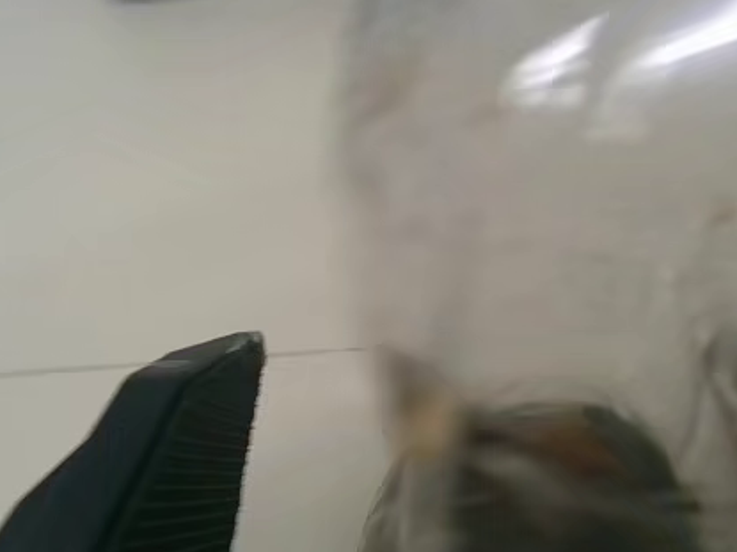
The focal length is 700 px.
Q: At what distance from the camera does the surface at (109, 517) appear?
A) 3 centimetres B) 6 centimetres
A: B
Q: Say the depth of the surface at (48, 490).
A) 11 centimetres B) 4 centimetres C) 18 centimetres D) 7 centimetres
A: D
Q: Tell me the distance between the camera and the surface at (43, 503).
A) 2 centimetres B) 3 centimetres C) 6 centimetres
A: C
Q: Report the depth value at the surface at (183, 449).
A) 14 centimetres B) 26 centimetres C) 4 centimetres D) 7 centimetres
A: D
Q: Give me the range from the camera to the surface at (233, 506).
A) 9 centimetres B) 4 centimetres C) 2 centimetres
A: A
Q: So how far is the surface at (233, 506) from the surface at (48, 490)?
A: 3 centimetres.
